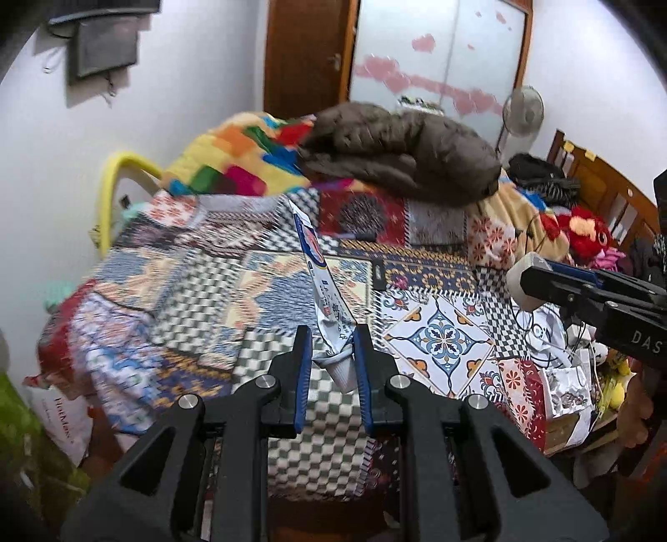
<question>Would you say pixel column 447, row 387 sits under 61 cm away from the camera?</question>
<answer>Yep</answer>
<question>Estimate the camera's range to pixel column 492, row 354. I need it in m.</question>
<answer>Approximately 0.340 m</answer>
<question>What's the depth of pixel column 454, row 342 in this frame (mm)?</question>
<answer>Approximately 358 mm</answer>
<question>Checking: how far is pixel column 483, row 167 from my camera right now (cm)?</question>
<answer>Approximately 42.1 cm</answer>
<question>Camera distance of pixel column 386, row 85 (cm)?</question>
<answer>Approximately 169.5 cm</answer>
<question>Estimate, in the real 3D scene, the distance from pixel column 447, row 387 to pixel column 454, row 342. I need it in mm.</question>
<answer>Approximately 79 mm</answer>
